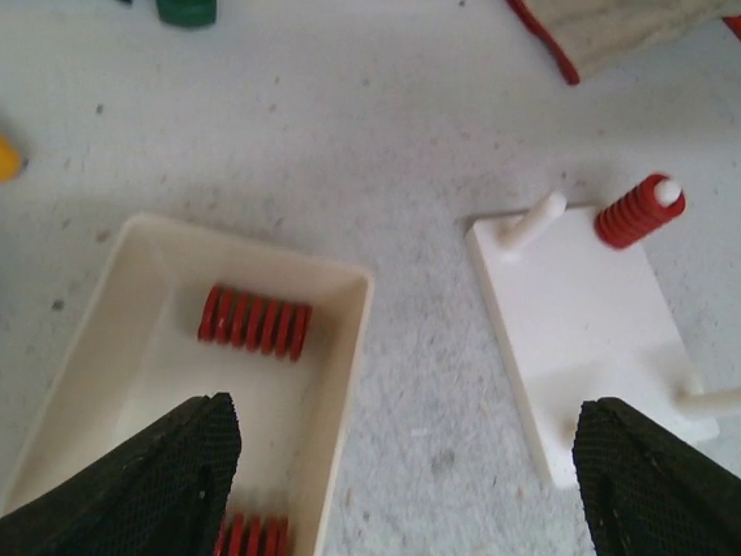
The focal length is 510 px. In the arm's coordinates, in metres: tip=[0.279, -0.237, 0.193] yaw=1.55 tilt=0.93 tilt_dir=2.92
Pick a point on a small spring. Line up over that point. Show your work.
Small spring: pixel (241, 537)
Going straight down, the gripper lands at: (337, 464)
Offset right in the picture ≈ -0.033 m
Offset up in the picture ≈ -0.027 m
Picture right, in the arm's axes = (cos(yaw), sin(yaw)) = (cos(1.55), sin(1.55)) = (0.021, 1.000)
Picture up, in the arm's axes = (-sin(yaw), cos(yaw)) = (-1.000, 0.021)
Move = offset right × picture right + offset up × picture up = -0.033 × (0.021, 1.000) + (-0.027) × (-1.000, 0.021) = (0.026, -0.034) m
Target = tip + move = (0.279, -0.237) + (0.026, -0.034) = (0.305, -0.271) m
Length of the move = √(0.026² + (-0.034)²) = 0.043 m
Lined up already (within 0.02 m)? 0.043 ≥ 0.02, so no
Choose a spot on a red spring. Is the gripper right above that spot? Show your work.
Red spring: pixel (245, 320)
Going straight down, the gripper lands at: (337, 464)
Offset right in the picture ≈ -0.044 m
Offset up in the picture ≈ 0.067 m
Picture right, in the arm's axes = (cos(yaw), sin(yaw)) = (cos(1.55), sin(1.55)) = (0.021, 1.000)
Picture up, in the arm's axes = (-sin(yaw), cos(yaw)) = (-1.000, 0.021)
Move = offset right × picture right + offset up × picture up = -0.044 × (0.021, 1.000) + 0.067 × (-1.000, 0.021) = (-0.068, -0.043) m
Target = tip + move = (0.279, -0.237) + (-0.068, -0.043) = (0.211, -0.280) m
Length of the move = √((-0.068)² + (-0.043)²) = 0.080 m
Lined up (within 0.02 m)? 0.080 ≥ 0.02, so no
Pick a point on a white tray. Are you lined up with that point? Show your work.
White tray: pixel (137, 360)
Going straight down, the gripper lands at: (337, 464)
Offset right in the picture ≈ -0.094 m
Offset up in the picture ≈ 0.049 m
Picture right, in the arm's axes = (cos(yaw), sin(yaw)) = (cos(1.55), sin(1.55)) = (0.021, 1.000)
Picture up, in the arm's axes = (-sin(yaw), cos(yaw)) = (-1.000, 0.021)
Move = offset right × picture right + offset up × picture up = -0.094 × (0.021, 1.000) + 0.049 × (-1.000, 0.021) = (-0.051, -0.093) m
Target = tip + move = (0.279, -0.237) + (-0.051, -0.093) = (0.228, -0.330) m
Length of the move = √((-0.051)² + (-0.093)²) = 0.106 m
Lined up (within 0.02 m)? 0.106 ≥ 0.02, so no
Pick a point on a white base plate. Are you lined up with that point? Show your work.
White base plate: pixel (578, 311)
Going straight down, the gripper lands at: (337, 464)
Offset right in the picture ≈ 0.149 m
Offset up in the picture ≈ 0.092 m
Picture right, in the arm's axes = (cos(yaw), sin(yaw)) = (cos(1.55), sin(1.55)) = (0.021, 1.000)
Picture up, in the arm's axes = (-sin(yaw), cos(yaw)) = (-1.000, 0.021)
Move = offset right × picture right + offset up × picture up = 0.149 × (0.021, 1.000) + 0.092 × (-1.000, 0.021) = (-0.089, 0.151) m
Target = tip + move = (0.279, -0.237) + (-0.089, 0.151) = (0.190, -0.086) m
Length of the move = √((-0.089)² + 0.151²) = 0.175 m
Lined up (within 0.02 m)? 0.175 ≥ 0.02, so no
